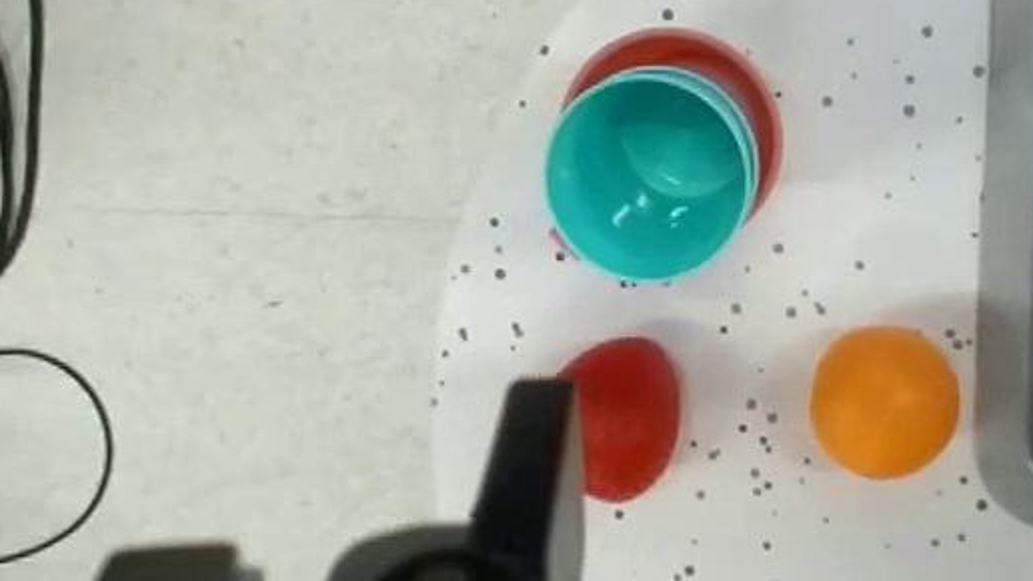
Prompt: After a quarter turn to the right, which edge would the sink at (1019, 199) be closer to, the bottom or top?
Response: bottom

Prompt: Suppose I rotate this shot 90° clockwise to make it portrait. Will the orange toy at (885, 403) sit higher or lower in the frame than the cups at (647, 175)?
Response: lower

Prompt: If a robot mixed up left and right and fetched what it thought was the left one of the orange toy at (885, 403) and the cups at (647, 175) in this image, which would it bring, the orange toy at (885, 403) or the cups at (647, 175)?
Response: the orange toy

